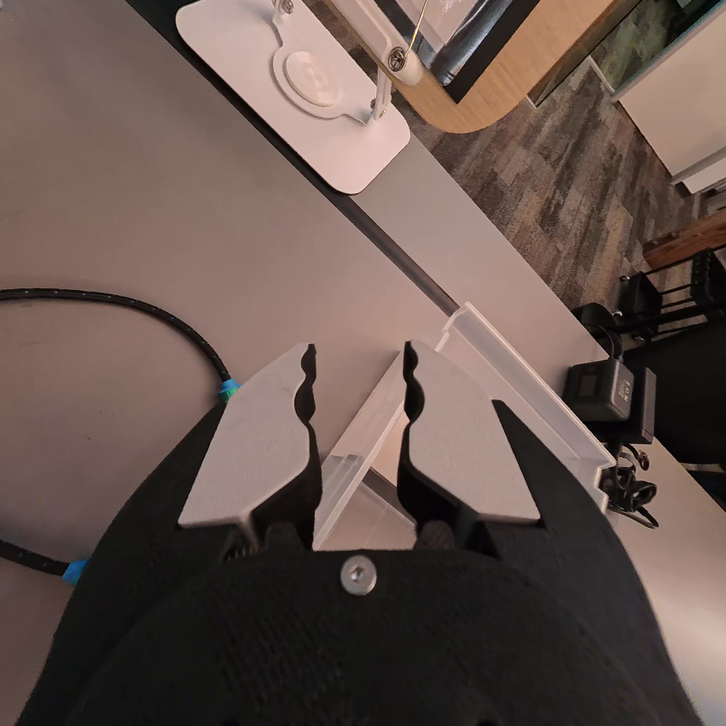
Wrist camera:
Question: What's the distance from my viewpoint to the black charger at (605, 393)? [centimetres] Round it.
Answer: About 38 cm.

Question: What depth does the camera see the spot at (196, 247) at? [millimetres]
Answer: About 257 mm.

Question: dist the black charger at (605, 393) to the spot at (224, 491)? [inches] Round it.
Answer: About 18 in.

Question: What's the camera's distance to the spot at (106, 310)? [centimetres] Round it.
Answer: About 22 cm.

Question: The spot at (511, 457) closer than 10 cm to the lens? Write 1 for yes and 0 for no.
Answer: 1

